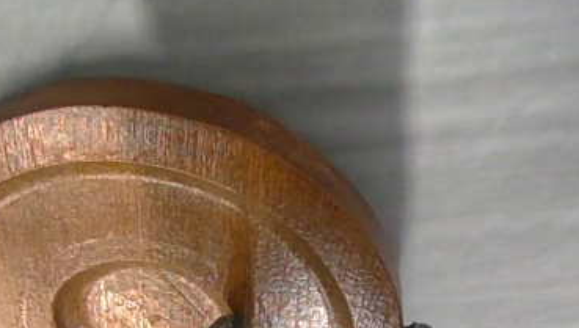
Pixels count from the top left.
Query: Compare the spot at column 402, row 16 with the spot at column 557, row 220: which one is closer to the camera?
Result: the spot at column 402, row 16
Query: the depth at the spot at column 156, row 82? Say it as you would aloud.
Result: thirteen centimetres
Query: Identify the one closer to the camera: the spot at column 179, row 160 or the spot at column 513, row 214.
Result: the spot at column 179, row 160
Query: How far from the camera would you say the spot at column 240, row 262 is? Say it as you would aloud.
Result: fourteen centimetres
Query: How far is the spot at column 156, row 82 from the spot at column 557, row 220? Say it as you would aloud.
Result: nine centimetres
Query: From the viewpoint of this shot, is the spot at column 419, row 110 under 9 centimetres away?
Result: no
